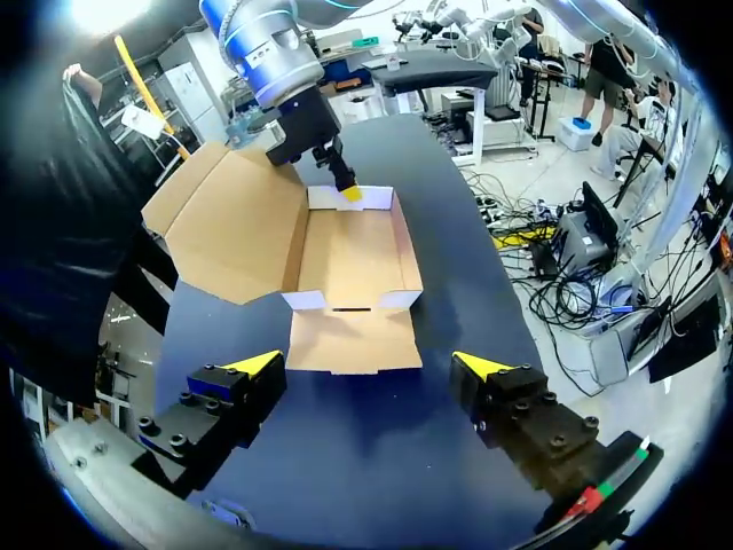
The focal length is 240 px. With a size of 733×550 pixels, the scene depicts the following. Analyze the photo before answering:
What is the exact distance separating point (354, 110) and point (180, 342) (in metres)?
2.24

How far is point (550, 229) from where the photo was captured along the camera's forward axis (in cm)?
103.2

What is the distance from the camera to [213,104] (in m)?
2.91

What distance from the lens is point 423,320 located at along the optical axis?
29.5 cm

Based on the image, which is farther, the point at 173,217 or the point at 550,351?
the point at 550,351

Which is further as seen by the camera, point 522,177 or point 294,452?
point 522,177

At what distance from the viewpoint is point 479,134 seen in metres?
1.34

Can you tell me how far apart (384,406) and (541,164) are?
205.3 centimetres

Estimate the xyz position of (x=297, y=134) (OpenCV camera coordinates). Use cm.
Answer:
(-9.2, -17.4, 26.9)

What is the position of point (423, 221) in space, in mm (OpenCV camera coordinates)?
(89, -77, 381)

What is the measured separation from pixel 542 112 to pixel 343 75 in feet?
10.45

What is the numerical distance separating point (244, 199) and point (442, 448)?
0.37 metres

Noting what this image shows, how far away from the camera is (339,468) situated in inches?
8.41

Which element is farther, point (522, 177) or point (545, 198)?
point (522, 177)

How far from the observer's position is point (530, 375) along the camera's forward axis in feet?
0.22

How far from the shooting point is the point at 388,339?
251 millimetres

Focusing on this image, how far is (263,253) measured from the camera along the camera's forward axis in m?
0.24
